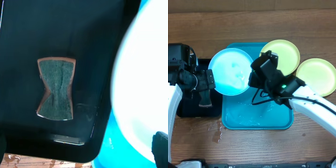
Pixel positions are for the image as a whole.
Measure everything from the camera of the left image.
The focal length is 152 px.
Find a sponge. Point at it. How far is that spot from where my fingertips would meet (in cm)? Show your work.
Where the fingertips would meet: at (78, 138), depth ~ 9.5 cm
Sponge: at (56, 88), depth ~ 21.7 cm
Ahead = object depth - fingertip depth = 21.7 - 9.5 = 12.2 cm
Right of the fingertips ~ -3.2 cm
Down from the fingertips ~ -2.7 cm
Total distance = sqrt(ahead**2 + right**2 + down**2) = sqrt(12.2**2 + (-3.2)**2 + (-2.7)**2) = 12.9 cm
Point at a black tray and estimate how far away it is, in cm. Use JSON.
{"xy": [14, 37], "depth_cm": 21.8}
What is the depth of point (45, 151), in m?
0.230
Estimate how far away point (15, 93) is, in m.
0.233
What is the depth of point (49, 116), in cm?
22.1
